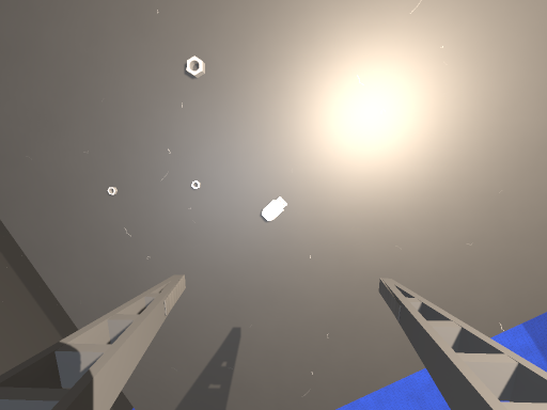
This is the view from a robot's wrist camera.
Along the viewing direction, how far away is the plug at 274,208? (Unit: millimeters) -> 343
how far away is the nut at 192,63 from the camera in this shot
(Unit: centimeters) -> 33.2
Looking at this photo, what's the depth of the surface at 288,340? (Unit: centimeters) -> 37.5
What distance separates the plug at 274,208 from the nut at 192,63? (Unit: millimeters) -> 203
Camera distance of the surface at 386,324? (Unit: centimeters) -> 36.0
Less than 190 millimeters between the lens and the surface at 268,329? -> no
